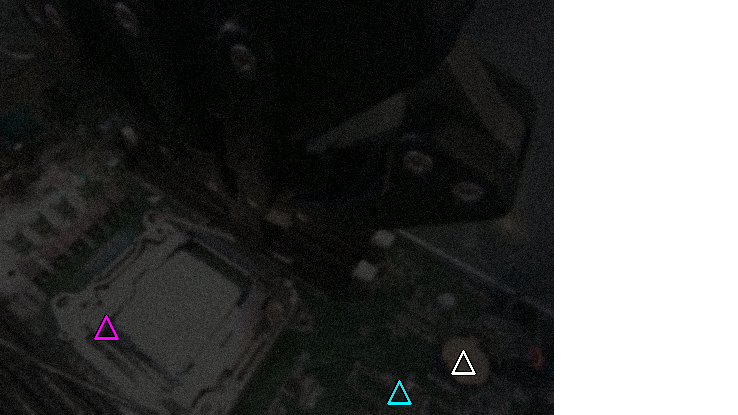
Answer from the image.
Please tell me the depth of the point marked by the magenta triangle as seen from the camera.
14.3 cm.

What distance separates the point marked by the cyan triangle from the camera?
14.1 cm.

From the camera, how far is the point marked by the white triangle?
14.3 cm.

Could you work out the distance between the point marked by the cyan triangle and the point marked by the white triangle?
3.0 cm.

